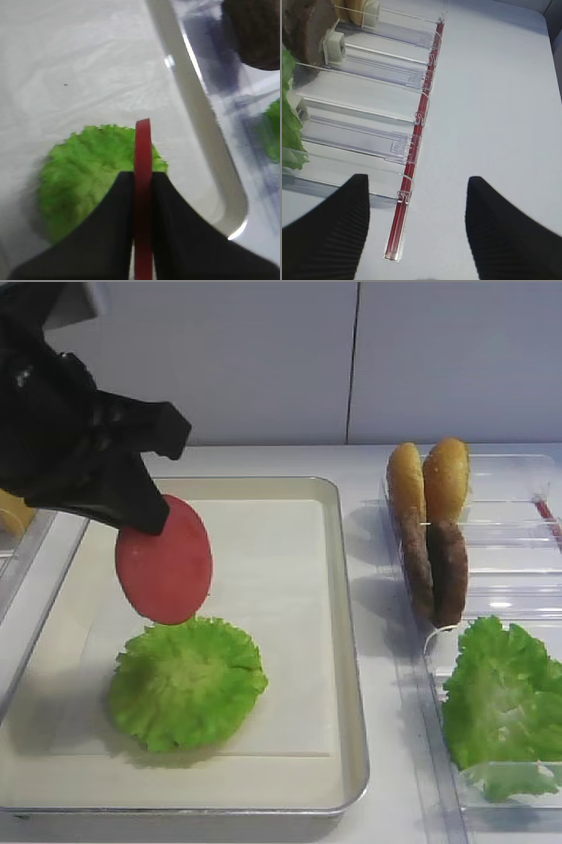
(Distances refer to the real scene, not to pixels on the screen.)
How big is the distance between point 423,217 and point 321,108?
0.598ft

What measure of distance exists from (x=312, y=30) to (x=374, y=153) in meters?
0.159

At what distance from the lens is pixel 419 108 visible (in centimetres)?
37.6

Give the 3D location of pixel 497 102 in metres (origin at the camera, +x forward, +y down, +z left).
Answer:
(0.407, -0.054, -0.109)

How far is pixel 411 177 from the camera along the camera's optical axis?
310 mm

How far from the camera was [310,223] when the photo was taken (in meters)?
0.079

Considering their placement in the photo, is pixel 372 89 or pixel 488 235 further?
pixel 372 89

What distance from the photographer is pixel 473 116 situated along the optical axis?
1.260ft

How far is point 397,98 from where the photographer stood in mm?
381

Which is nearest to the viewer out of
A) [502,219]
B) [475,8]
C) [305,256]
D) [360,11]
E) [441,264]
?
[305,256]

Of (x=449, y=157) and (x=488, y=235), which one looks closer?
(x=488, y=235)

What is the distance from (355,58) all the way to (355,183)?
346 mm

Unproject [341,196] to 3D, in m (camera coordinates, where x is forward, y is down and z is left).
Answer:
(0.096, 0.019, 0.027)

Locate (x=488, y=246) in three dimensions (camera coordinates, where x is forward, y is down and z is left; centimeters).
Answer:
(9.2, 3.4, -2.1)

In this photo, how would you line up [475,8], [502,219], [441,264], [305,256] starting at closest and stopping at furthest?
[305,256] → [502,219] → [441,264] → [475,8]

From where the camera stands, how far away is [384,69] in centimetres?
41.2

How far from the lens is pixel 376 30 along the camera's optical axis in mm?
461

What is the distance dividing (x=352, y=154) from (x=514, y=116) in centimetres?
22.4

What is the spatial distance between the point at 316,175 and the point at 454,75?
24.1 centimetres

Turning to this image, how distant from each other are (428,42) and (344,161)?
0.255 metres

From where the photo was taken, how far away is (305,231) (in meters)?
0.074

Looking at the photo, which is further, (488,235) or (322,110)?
(322,110)

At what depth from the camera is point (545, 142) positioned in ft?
1.235
